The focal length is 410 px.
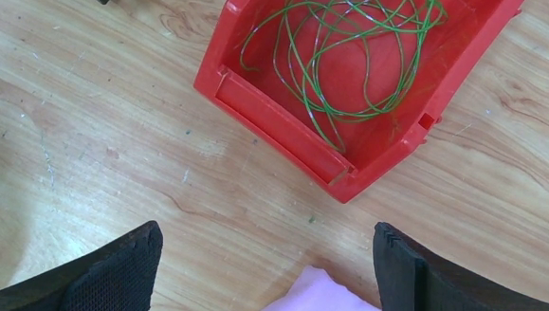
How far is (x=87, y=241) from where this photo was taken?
10.77 inches

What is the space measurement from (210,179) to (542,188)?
0.241 m

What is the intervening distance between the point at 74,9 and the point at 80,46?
0.025m

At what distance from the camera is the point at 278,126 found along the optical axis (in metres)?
0.245

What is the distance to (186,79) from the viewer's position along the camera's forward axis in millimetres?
282

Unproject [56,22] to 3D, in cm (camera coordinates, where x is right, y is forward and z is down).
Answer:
(-14.5, 27.9, -8.9)

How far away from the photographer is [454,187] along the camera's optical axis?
0.289 metres

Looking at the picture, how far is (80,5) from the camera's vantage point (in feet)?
0.921

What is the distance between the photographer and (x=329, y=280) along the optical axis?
0.790ft

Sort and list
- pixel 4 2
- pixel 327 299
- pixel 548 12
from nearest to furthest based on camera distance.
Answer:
pixel 327 299 → pixel 4 2 → pixel 548 12

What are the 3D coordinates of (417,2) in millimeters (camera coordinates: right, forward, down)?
(101, 291, -108)

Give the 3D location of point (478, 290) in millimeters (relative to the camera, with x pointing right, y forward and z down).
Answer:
(43, 82, 28)

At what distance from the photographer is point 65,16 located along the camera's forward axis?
0.918ft

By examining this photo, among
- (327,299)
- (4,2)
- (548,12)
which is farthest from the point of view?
(548,12)

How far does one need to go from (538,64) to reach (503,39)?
32 mm

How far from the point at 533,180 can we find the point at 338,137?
15.2 cm

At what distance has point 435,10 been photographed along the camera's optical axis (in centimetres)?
29.0

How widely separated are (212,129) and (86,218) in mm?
104

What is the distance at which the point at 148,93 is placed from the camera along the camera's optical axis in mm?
280

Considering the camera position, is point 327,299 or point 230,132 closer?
point 327,299

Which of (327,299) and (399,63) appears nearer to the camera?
(327,299)

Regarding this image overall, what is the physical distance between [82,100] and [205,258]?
13.5 centimetres
